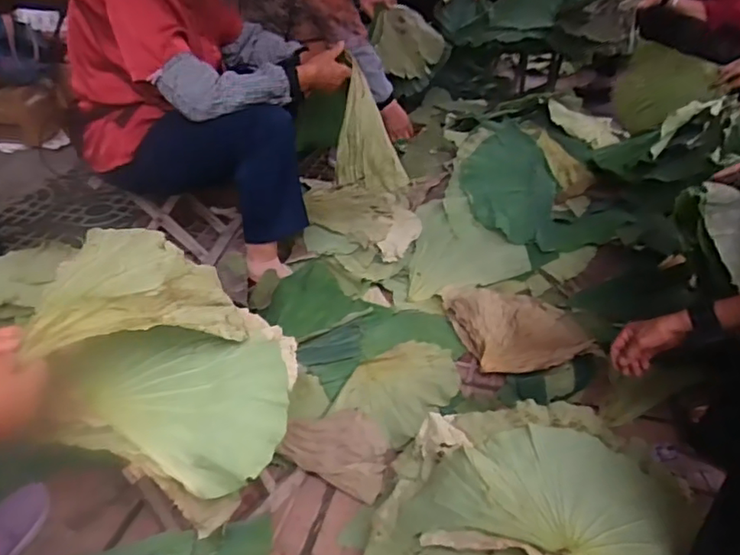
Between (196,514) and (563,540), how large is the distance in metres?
0.467

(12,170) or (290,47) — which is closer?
(290,47)

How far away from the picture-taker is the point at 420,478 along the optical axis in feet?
2.955

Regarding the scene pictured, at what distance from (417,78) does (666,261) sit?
1164 millimetres

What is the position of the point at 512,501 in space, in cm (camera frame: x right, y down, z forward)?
(19.4, 30.5, 77.5)

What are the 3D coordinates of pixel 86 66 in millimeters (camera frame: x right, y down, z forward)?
(-609, -451, 1246)

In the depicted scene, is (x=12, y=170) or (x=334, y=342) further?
(x=12, y=170)

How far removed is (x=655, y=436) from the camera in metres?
1.002

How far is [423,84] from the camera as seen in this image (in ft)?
6.900

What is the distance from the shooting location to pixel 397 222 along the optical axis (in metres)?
1.594

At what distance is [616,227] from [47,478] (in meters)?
1.302

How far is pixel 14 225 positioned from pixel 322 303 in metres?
1.145

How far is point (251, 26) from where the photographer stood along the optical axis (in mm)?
1473

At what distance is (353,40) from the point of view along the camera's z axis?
173.2 cm

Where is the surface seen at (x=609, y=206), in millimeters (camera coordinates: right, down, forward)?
(579, -172, 1408)

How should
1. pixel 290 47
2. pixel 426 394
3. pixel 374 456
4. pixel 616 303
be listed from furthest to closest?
1. pixel 290 47
2. pixel 616 303
3. pixel 426 394
4. pixel 374 456

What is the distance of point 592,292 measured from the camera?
136.3 centimetres

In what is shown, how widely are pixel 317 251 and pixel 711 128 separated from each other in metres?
0.914

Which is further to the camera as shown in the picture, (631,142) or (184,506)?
(631,142)

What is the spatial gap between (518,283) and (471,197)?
0.274m

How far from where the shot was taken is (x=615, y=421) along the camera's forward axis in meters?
1.092

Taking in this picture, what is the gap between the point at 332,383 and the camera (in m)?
1.203

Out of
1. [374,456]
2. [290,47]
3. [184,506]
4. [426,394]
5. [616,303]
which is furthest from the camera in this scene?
[290,47]
